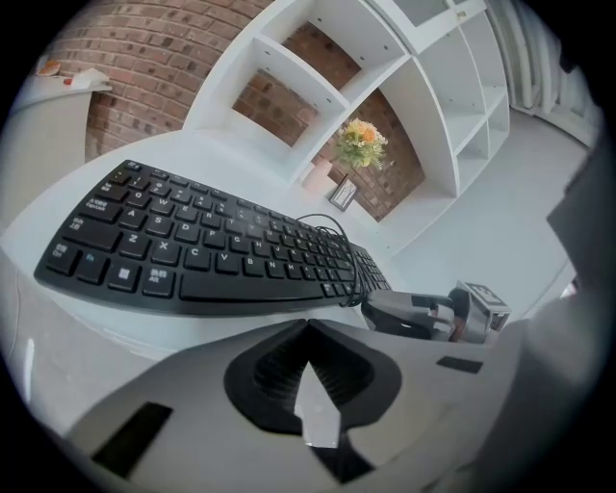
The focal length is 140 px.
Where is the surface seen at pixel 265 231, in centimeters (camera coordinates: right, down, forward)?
(-4.1, -1.3, 14.1)

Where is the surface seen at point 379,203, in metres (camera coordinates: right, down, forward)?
(0.466, -0.259, 0.851)

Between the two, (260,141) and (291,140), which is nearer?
(260,141)

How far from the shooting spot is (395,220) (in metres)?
0.78

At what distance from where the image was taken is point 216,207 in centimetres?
11.7

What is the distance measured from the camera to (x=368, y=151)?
1.134 ft

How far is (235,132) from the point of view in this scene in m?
0.38

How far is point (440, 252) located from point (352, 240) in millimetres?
514

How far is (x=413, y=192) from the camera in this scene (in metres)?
0.73

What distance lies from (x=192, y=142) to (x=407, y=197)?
99.4cm

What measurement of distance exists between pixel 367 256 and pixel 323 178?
0.31 meters

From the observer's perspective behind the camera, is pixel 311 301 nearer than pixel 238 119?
Yes

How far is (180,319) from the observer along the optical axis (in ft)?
0.23

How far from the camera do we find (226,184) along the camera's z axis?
0.19m

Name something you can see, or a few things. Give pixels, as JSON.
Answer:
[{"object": "keyboard", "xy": [192, 246]}]

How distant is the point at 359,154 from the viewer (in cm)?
35.0

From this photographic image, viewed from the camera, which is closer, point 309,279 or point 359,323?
point 309,279

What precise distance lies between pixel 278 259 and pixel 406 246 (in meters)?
0.80
